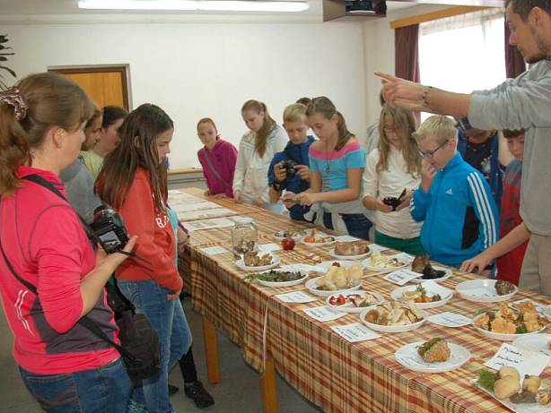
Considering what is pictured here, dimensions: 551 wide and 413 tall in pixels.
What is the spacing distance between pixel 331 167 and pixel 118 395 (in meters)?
2.00

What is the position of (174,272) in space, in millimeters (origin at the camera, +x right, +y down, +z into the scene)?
(-381, 250, 2142)

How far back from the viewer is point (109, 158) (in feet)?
6.79

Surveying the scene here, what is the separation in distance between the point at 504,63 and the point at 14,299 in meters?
6.28

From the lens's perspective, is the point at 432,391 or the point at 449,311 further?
the point at 449,311

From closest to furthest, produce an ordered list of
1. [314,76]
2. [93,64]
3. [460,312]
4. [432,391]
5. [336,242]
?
[432,391]
[460,312]
[336,242]
[93,64]
[314,76]

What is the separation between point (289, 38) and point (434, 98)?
250 inches

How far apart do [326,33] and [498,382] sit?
738 centimetres

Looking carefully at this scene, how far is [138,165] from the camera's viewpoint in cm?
203

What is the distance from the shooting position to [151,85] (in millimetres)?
7057

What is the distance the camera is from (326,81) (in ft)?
26.6

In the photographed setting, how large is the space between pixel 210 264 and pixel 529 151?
150cm

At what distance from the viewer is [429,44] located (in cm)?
735

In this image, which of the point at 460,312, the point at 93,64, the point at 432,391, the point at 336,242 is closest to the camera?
the point at 432,391

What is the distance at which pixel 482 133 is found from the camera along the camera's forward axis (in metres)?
3.40

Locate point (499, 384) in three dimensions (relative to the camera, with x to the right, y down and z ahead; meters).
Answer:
(0.48, 0.38, 1.22)

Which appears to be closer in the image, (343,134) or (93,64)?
(343,134)

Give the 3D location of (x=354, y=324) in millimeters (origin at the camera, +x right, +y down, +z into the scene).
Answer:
(244, 362, 1738)

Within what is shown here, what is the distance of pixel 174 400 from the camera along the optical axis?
9.53 ft

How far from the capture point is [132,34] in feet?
22.7

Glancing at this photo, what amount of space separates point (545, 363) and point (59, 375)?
3.76 feet

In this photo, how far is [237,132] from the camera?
753cm

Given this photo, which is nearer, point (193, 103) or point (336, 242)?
point (336, 242)
